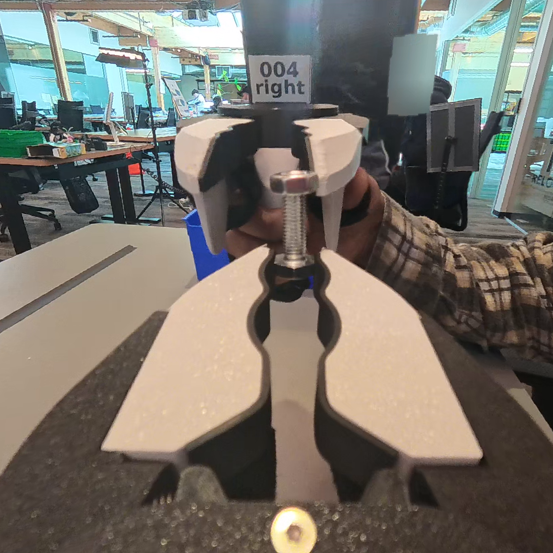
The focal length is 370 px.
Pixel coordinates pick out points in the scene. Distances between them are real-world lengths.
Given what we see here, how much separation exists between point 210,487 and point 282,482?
23.7 centimetres

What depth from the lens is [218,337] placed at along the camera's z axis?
0.09m

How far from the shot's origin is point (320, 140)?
13.3 cm

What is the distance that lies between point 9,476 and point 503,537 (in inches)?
3.00

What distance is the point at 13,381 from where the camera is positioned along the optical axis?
1.206 ft

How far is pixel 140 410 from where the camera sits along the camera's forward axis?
0.07 metres

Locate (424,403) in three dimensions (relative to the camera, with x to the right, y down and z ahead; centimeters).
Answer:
(2.9, 2.5, 7.0)

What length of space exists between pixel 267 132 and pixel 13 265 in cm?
60.5

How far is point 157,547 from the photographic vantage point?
0.05 m

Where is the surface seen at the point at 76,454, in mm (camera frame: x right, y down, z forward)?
(-33, 30, 64)

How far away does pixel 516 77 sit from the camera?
13.931ft

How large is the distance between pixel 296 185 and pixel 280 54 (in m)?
0.15

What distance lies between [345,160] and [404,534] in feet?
0.38

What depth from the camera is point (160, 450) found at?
0.06m

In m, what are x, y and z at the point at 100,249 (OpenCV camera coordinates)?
(-0.325, -0.049, 0.711)

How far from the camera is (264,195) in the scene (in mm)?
209

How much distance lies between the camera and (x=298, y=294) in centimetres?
25.8
